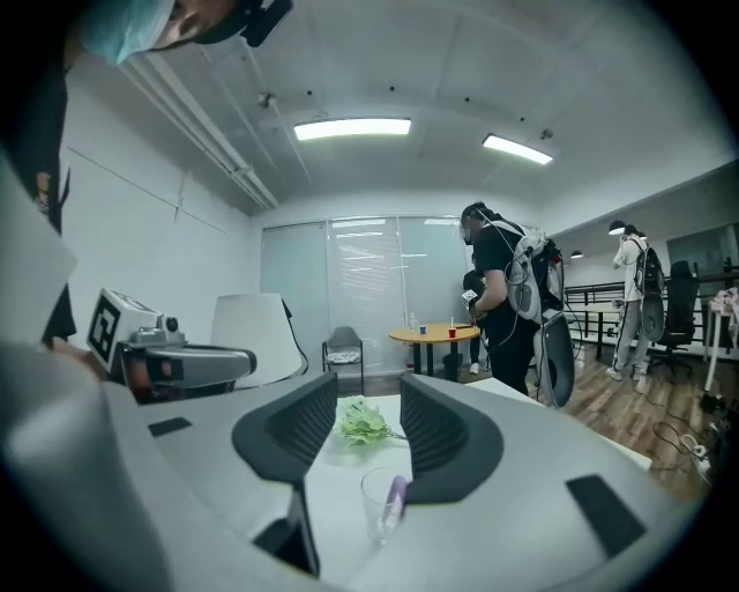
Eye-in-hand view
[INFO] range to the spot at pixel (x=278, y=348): 0.31 m
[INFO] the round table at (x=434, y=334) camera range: 1.59 m
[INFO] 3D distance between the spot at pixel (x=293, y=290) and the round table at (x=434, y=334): 2.04 m
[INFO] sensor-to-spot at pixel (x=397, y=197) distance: 2.65 m
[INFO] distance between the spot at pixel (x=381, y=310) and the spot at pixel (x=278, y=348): 2.22 m
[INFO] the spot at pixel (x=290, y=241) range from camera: 2.56 m
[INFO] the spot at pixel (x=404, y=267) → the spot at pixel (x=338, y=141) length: 2.28 m
